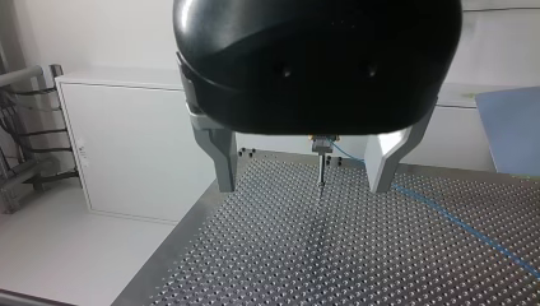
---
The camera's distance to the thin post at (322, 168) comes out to 89.1 cm.
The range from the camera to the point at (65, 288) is 158.0 cm.
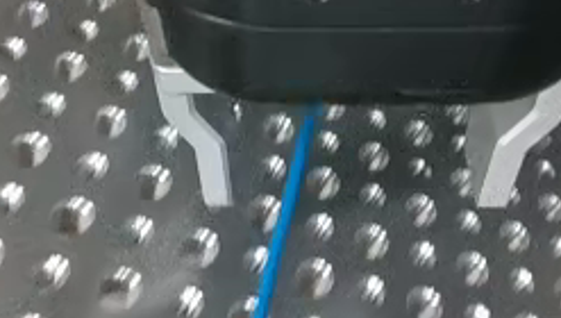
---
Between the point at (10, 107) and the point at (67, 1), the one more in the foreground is the point at (10, 107).
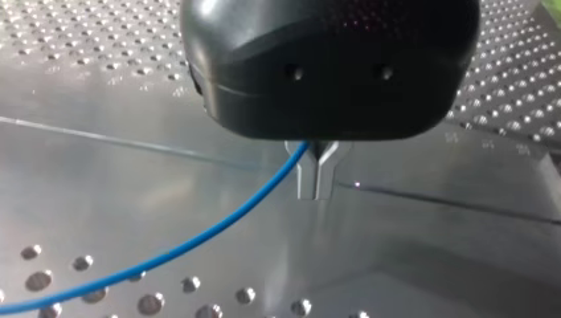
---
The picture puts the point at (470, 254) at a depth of 16.5 cm.
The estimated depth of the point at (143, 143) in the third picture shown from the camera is 20.1 cm.
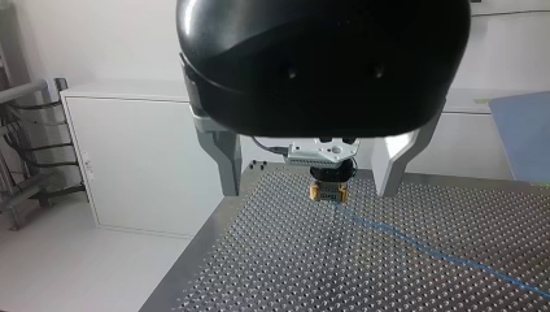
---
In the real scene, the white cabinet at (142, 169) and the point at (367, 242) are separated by 133.6 cm, point to point.
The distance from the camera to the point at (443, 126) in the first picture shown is 142.8 cm.
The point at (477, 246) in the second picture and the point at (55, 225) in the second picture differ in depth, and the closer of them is the point at (55, 225) in the second picture.
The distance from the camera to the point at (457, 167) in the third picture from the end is 20.0 cm.
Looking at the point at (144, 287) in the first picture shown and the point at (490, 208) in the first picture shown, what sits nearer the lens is the point at (144, 287) in the first picture shown.
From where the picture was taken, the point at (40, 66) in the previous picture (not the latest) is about 24.7 cm away.
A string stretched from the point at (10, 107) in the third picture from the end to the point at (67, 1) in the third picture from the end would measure 4.2 cm.
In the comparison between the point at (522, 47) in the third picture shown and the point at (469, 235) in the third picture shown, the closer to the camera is the point at (469, 235) in the third picture shown.
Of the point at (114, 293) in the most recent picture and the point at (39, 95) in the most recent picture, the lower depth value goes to the point at (114, 293) in the most recent picture.
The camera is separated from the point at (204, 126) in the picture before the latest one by 21.6 cm.
